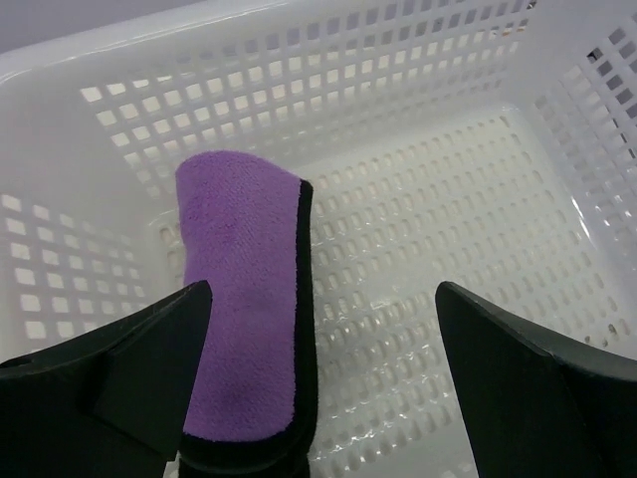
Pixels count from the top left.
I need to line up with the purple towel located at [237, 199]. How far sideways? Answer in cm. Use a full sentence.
The side offset from the fingertips to the purple towel works out to 4.1 cm left.

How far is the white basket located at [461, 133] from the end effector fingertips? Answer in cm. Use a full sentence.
The Euclidean distance from the gripper fingertips to the white basket is 18.7 cm.

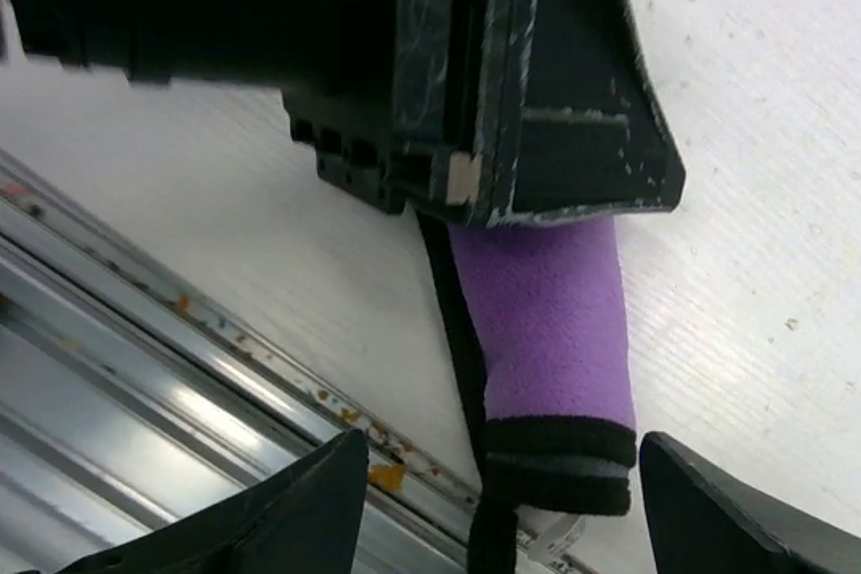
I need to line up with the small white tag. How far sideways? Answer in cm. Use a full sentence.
The side offset from the fingertips to the small white tag works out to 2.1 cm right.

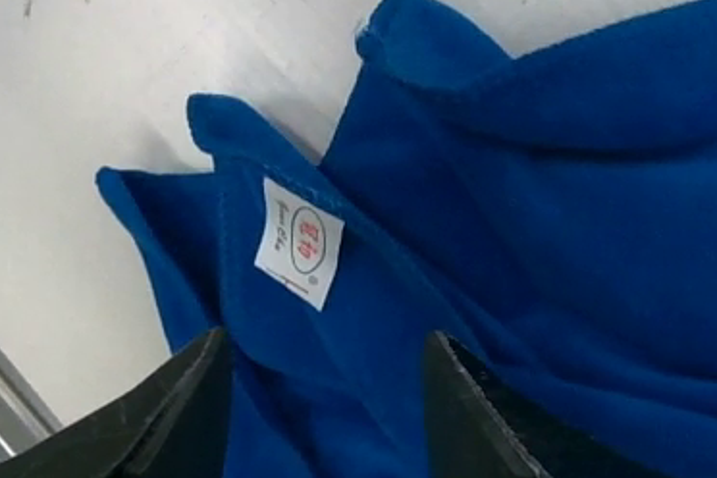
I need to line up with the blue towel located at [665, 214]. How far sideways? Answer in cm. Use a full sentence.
The side offset from the fingertips to the blue towel works out to 8.2 cm right.

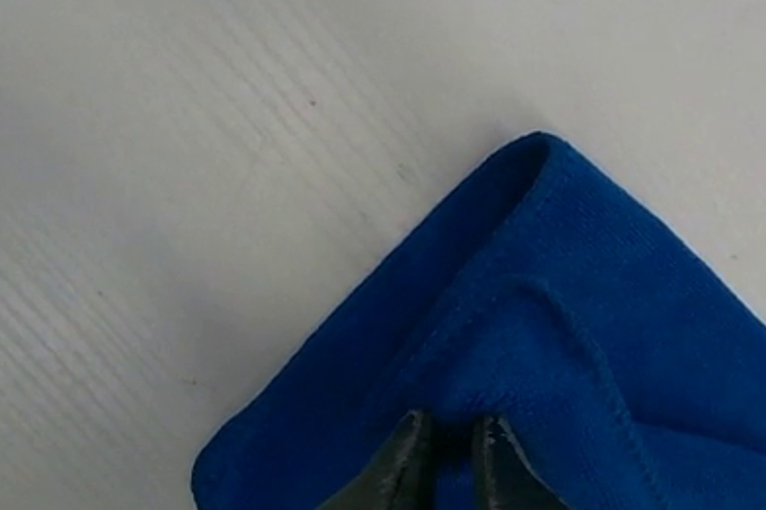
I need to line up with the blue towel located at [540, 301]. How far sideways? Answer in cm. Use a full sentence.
The side offset from the fingertips to the blue towel works out to 1.8 cm right.

